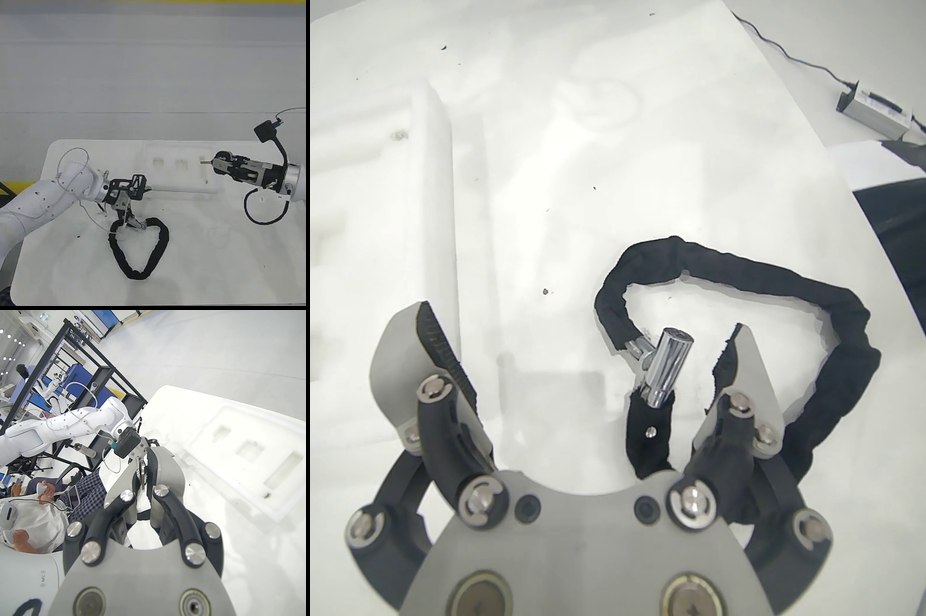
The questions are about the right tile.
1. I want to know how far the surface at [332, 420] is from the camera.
15.5 centimeters.
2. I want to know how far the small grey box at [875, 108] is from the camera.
108.0 centimeters.
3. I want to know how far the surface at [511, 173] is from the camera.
25.2 centimeters.
